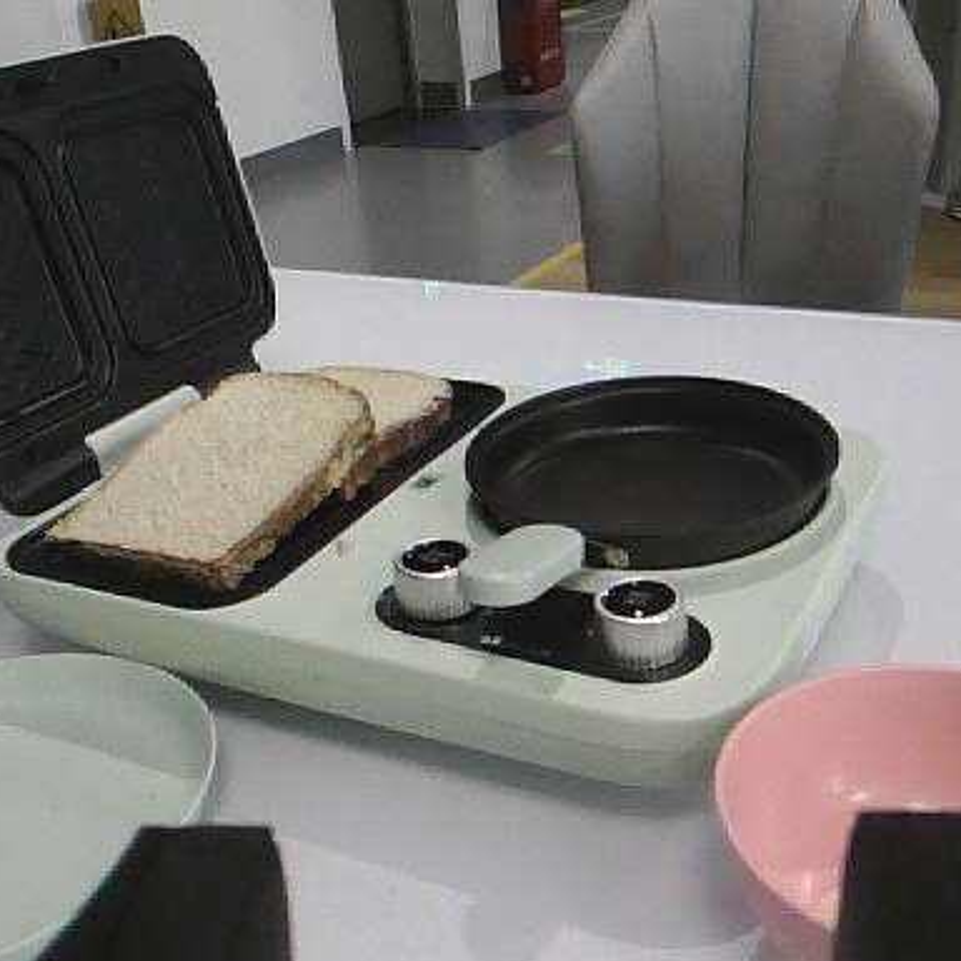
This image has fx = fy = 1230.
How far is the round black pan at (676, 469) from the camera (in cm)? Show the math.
Actual span ≈ 15.7 cm
Opposite edges: (466, 471), (832, 471)
Apparent span = 832 − 466 = 366 px
Distance from the camera = focal length × actual span / apparent span = 1230 × 15.7 / 366 = 52.8 cm
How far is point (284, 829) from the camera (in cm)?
46.0
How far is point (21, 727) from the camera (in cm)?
52.1
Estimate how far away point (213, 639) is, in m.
0.486
